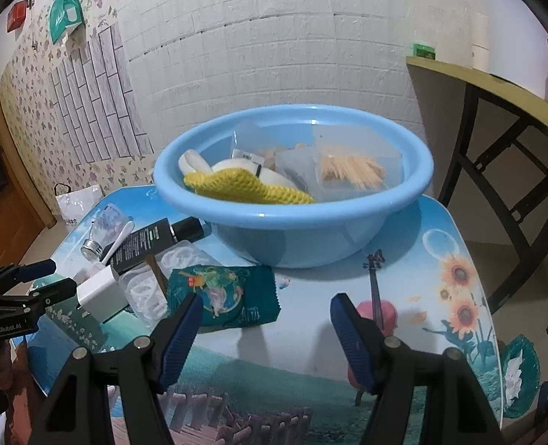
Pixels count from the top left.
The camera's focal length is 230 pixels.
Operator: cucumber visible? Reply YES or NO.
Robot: NO
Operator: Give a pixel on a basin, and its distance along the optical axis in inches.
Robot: (291, 221), 4.2 inches
